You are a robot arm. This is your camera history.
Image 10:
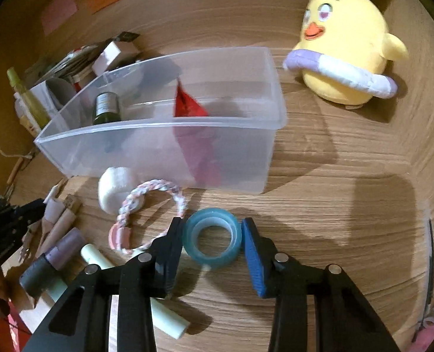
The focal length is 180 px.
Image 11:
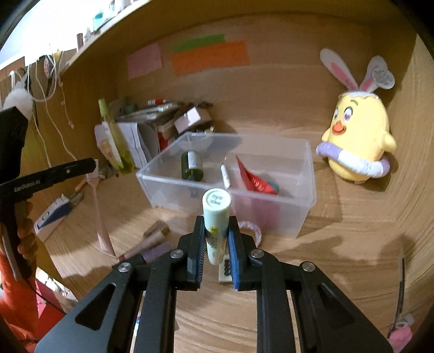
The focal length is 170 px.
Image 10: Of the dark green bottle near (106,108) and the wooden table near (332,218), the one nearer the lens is the wooden table.
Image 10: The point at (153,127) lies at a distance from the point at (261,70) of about 17.3 cm.
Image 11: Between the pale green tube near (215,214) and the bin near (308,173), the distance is 17.3 cm.
